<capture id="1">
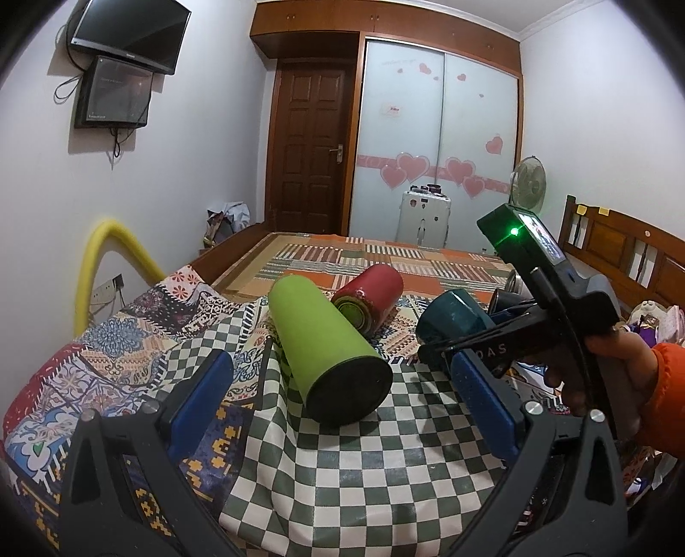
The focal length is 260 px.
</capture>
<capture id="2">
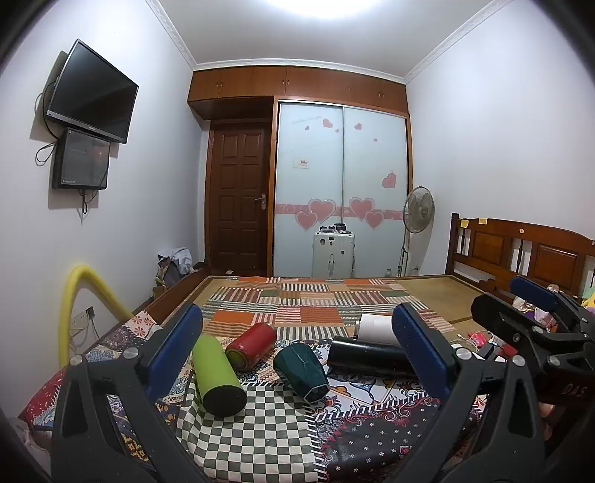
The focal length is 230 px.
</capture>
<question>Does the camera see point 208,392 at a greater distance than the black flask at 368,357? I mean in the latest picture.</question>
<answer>No.</answer>
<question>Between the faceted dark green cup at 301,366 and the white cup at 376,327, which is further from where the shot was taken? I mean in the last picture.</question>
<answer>I think the white cup.</answer>
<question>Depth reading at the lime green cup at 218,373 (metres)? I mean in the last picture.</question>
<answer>0.27 m or so.</answer>
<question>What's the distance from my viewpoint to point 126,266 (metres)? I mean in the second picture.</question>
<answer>Its depth is about 1.32 m.</answer>
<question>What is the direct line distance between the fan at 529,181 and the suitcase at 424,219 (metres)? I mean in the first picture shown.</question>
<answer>0.90 m</answer>
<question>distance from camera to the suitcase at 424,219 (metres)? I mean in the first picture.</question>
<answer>Somewhere near 1.82 m.</answer>
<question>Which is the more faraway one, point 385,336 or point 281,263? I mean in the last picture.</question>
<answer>I think point 281,263.</answer>
